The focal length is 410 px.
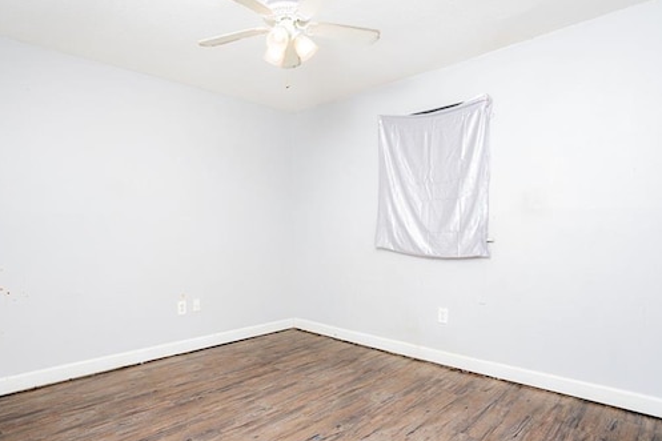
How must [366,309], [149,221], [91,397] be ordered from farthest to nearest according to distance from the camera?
[366,309] > [149,221] > [91,397]

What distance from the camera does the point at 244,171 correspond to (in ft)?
13.4

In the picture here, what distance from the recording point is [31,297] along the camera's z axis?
8.61 feet

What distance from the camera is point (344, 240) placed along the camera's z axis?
409cm

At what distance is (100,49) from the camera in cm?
282

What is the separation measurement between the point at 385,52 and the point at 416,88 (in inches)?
23.5

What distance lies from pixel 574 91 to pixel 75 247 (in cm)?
360

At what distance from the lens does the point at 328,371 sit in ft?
10.3

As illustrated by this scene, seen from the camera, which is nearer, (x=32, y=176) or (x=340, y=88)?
(x=32, y=176)

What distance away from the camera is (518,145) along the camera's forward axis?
302cm

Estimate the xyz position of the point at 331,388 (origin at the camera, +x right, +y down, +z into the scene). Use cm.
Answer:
(-1, 116, 280)

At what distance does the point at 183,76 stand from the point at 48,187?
1399mm

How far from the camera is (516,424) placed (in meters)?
2.35

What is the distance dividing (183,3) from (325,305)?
298 centimetres

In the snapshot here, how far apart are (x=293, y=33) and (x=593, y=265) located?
2296mm

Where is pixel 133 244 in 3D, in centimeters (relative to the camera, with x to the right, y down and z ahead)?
(-161, 20, 318)

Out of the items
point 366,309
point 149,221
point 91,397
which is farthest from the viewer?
point 366,309

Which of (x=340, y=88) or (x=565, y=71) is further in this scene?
(x=340, y=88)

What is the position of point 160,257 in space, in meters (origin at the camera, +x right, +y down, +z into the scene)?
(-1.46, 0.32, 3.36)

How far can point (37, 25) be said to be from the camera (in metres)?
2.45

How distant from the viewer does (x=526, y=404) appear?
261 cm

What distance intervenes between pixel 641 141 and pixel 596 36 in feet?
2.37
